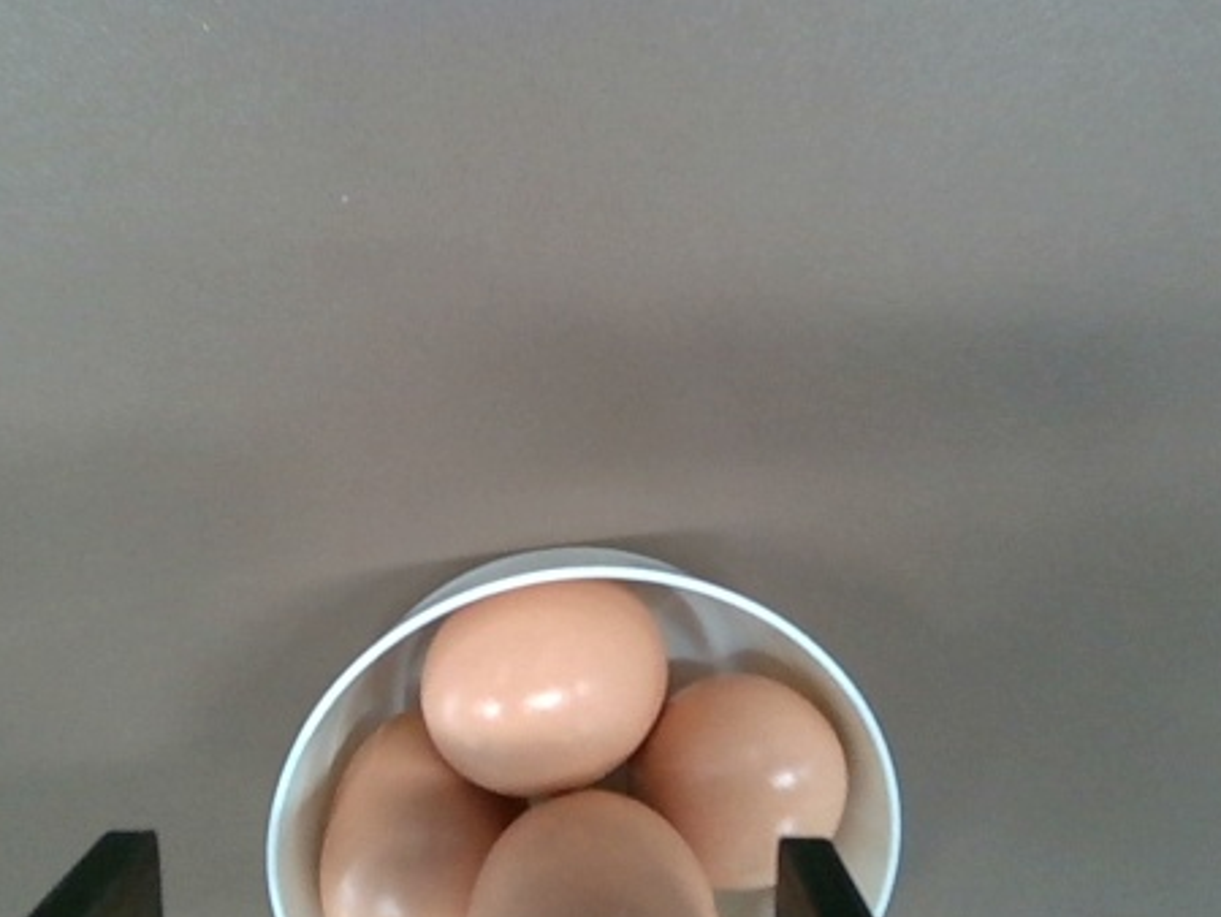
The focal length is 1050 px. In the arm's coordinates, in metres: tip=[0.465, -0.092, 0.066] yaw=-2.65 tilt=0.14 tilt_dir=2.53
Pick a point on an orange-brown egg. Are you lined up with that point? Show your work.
Orange-brown egg: pixel (411, 831)
Spot straight below the gripper: (475, 784)
Gap right in the picture: about -0.011 m
Gap up in the picture: about -0.011 m
Picture right, in the arm's axes = (cos(yaw), sin(yaw)) = (cos(-2.65), sin(-2.65)) = (-0.882, -0.472)
Picture up, in the arm's axes = (-sin(yaw), cos(yaw)) = (0.472, -0.882)
Move = gap right * picture right + gap up * picture up = -0.011 * (-0.882, -0.472) + (-0.011) * (0.472, -0.882) = (0.005, 0.015) m
New position = tip + move = (0.465, -0.092) + (0.005, 0.015) = (0.470, -0.077) m
Distance to move = sqrt(0.005^2 + 0.015^2) = 0.016 m
Lined up (within 0.02 m)? 0.016 < 0.02, so yes
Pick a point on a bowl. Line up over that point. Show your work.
Bowl: pixel (717, 628)
Spot straight below the gripper: (475, 784)
Gap right in the picture: about 0.049 m
Gap up in the picture: about 0.018 m
Picture right, in the arm's axes = (cos(yaw), sin(yaw)) = (cos(-2.65), sin(-2.65)) = (-0.882, -0.472)
Picture up, in the arm's axes = (-sin(yaw), cos(yaw)) = (0.472, -0.882)
Move = gap right * picture right + gap up * picture up = 0.049 * (-0.882, -0.472) + 0.018 * (0.472, -0.882) = (-0.035, -0.039) m
New position = tip + move = (0.465, -0.092) + (-0.035, -0.039) = (0.430, -0.131) m
Distance to move = sqrt((-0.035)^2 + (-0.039)^2) = 0.052 m
Lined up before moving (within 0.02 m)? 0.052 >= 0.02, so no
